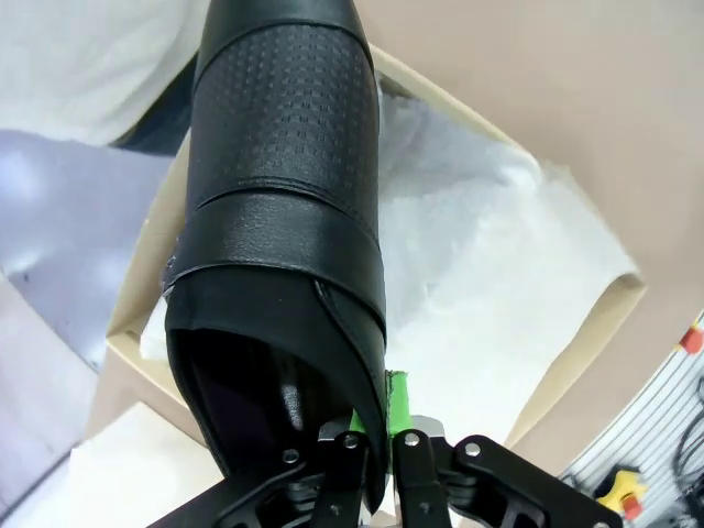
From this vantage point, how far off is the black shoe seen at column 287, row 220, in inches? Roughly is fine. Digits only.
4
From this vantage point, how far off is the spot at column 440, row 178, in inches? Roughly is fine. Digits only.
11
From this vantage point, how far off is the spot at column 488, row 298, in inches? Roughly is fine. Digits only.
11
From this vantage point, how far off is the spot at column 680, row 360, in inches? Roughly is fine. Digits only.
19
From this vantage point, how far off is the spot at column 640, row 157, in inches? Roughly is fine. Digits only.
13
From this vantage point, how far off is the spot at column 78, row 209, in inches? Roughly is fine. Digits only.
59
